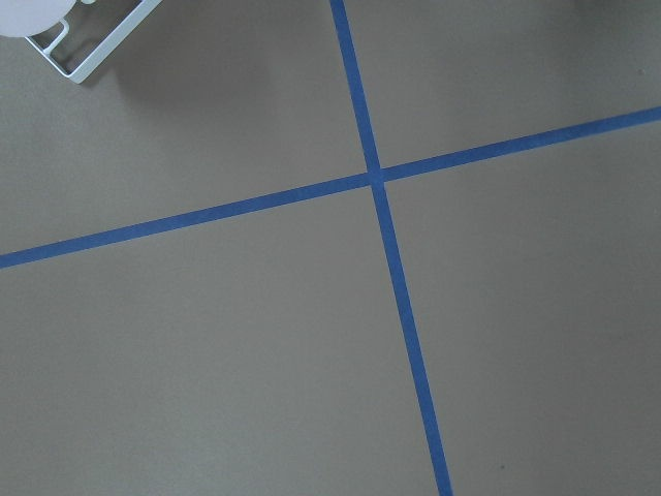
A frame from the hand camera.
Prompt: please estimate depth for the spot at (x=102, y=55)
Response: Roughly 14.1 in

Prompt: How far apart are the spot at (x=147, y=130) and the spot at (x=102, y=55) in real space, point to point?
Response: Roughly 2.5 in

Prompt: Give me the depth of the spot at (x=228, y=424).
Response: Roughly 14.1 in

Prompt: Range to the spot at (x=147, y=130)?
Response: Roughly 14.3 in

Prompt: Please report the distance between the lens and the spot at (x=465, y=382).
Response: Roughly 13.9 in

